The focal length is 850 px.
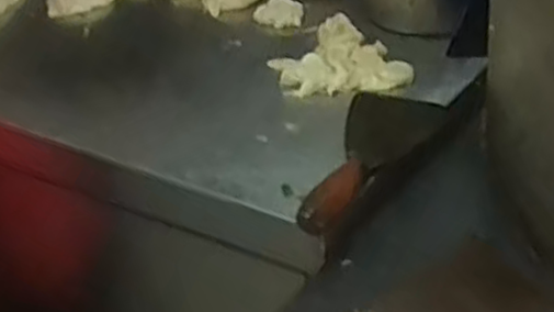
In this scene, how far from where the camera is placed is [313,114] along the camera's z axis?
0.69 m

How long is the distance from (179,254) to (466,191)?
70.8 centimetres

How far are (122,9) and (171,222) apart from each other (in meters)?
0.38

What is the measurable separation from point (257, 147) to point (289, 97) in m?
0.08

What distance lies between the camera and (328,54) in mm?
737

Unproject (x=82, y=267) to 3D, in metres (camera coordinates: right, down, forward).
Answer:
(-0.260, 0.149, 1.178)

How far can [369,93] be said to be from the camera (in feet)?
2.31

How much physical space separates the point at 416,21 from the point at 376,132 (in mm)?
186

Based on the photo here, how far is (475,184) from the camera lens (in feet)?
1.99

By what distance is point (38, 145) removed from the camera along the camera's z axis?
100.8 cm

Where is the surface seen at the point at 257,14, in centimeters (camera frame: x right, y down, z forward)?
(-1.9, -14.1, 84.6)

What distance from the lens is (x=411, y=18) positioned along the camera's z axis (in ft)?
2.60

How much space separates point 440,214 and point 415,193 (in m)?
0.02

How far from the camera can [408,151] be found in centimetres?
63.2

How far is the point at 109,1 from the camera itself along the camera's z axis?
3.024 feet

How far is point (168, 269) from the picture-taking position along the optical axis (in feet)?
4.09

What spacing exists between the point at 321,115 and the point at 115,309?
659mm

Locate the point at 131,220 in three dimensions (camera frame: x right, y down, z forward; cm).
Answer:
(-19.7, 8.6, 118.1)

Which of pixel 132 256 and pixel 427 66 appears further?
pixel 132 256
